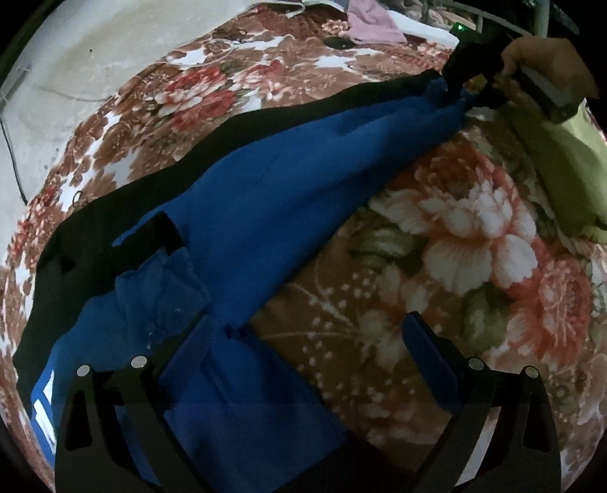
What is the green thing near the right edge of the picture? A piece of green cloth
Estimate how far from the lens the flowered blanket at (437, 265) is. Report lengths in m. Answer in JSON. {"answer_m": 0.158}
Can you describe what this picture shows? A blue and black garment is spread over a floral-patterned cover, with a hand holding a dark device at its far end and black gripper jaws in the foreground.
Please tell me the depth of the spot at pixel (499, 252) as seen from the camera. Report lengths in m. Answer in JSON. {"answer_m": 0.150}
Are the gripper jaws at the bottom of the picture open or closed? The gripper jaws are open.
